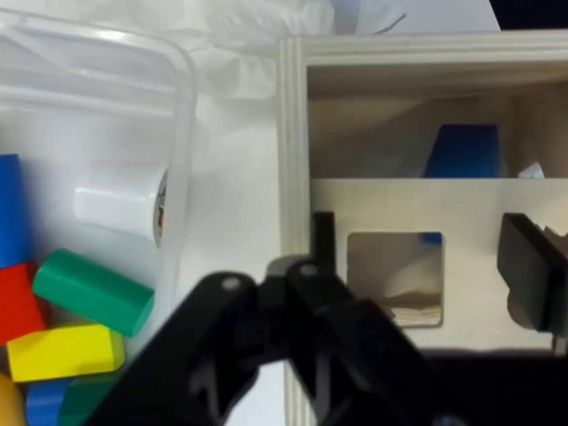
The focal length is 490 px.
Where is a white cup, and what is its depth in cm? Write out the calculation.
Position in the image: (121, 185)
Edges: (116, 230), (122, 161)
Size in pixels = sqrt((122 - 116)**2 + (230 - 161)**2) = 69 px
Physical size ~ 3.6 cm
Depth = focal length * physical size / size in pixels = 490 * 3.6 / 69 = 25.6 cm
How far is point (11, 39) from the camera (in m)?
0.194
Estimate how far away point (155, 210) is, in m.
0.250
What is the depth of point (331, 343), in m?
0.094
